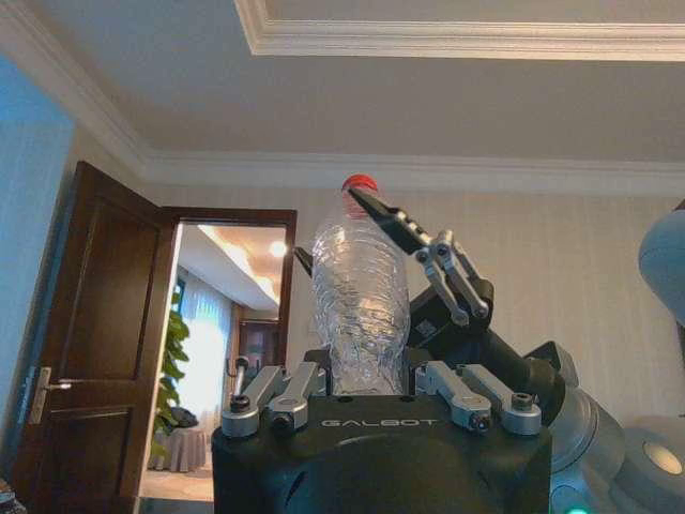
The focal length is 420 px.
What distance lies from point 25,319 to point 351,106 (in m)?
1.749

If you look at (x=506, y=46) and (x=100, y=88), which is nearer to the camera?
(x=506, y=46)

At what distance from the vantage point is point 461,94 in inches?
78.69

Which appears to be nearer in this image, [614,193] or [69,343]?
[69,343]

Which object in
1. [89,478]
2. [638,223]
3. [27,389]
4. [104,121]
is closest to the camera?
[27,389]

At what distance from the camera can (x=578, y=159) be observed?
250.0 centimetres

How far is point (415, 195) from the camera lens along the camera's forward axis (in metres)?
2.543

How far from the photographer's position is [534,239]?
2.436 metres

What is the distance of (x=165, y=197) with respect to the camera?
257.7cm

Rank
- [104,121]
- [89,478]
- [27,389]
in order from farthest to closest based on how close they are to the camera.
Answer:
[104,121]
[89,478]
[27,389]

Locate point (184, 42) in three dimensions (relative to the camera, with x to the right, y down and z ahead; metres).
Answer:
(-0.664, -0.917, 1.744)

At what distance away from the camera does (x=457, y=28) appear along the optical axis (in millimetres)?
1721

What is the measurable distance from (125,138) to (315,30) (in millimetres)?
1309

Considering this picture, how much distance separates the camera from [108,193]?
2.032 m

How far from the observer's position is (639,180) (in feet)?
8.247

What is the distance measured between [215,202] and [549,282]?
6.615ft

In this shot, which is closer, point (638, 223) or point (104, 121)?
point (104, 121)

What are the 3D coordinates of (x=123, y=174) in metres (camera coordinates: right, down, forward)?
(-1.267, -0.504, 2.407)

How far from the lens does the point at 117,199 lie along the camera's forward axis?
208.3 cm

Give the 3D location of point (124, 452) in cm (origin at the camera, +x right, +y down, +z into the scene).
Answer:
(-111.7, 97.6, 212.4)

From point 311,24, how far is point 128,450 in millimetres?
2230

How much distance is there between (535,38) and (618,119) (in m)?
0.770

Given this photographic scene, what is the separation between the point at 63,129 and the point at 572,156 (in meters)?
2.722
